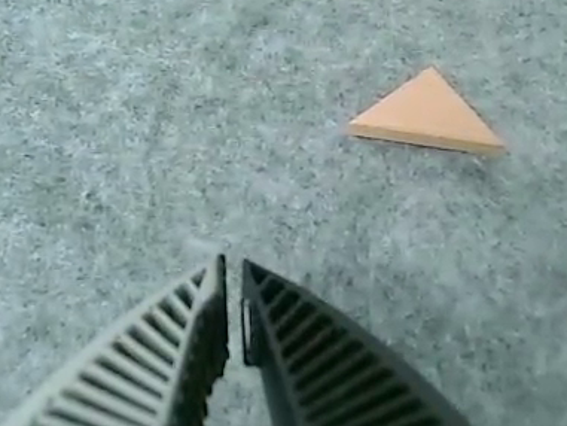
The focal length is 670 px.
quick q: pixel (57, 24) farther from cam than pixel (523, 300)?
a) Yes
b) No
a
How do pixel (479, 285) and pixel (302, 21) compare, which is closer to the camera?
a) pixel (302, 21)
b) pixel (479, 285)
b
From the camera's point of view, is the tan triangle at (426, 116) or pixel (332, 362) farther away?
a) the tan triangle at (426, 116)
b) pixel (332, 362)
a
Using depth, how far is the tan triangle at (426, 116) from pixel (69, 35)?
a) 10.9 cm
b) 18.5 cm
a
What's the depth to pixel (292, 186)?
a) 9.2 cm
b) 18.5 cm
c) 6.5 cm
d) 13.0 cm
b
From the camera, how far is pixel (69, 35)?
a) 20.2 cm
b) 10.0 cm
a
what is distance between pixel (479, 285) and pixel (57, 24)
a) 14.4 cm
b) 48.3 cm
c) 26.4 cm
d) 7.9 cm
a
